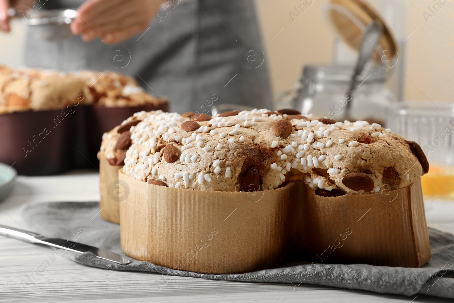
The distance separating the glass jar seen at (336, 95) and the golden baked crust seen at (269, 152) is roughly 318 millimetres.
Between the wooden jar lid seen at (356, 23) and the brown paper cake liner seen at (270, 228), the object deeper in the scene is the wooden jar lid.
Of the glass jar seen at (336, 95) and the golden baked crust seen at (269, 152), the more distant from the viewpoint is the glass jar.
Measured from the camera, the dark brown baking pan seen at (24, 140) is 792 millimetres away.
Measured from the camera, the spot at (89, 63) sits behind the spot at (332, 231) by 486 millimetres.
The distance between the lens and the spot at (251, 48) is 1039 millimetres.
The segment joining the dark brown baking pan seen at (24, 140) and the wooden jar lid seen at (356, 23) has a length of 390 millimetres.
